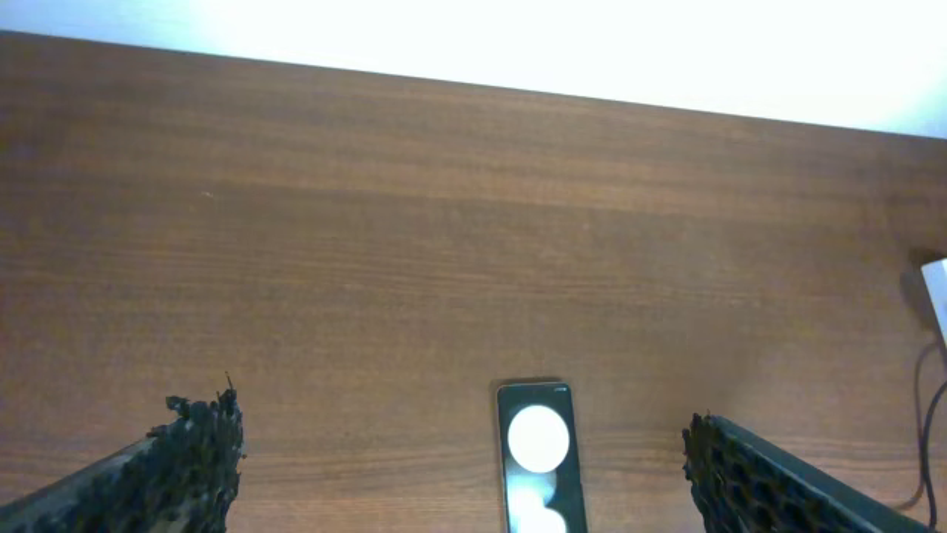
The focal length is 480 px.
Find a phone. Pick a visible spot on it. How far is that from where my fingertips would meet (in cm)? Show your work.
Where the fingertips would meet: pixel (469, 437), depth: about 9.5 cm
Phone: pixel (543, 496), depth: about 41.5 cm
Forward = object depth - fingertip depth = 41.5 - 9.5 = 32.0 cm
Right of the fingertips: about 6.1 cm
Down from the fingertips: about 16.5 cm
Distance = sqrt(forward^2 + right^2 + down^2) = sqrt(32.0^2 + 6.1^2 + 16.5^2) = 36.5 cm
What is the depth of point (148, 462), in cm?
6.9
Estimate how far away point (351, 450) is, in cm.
40.4
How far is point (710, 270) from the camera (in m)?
0.529
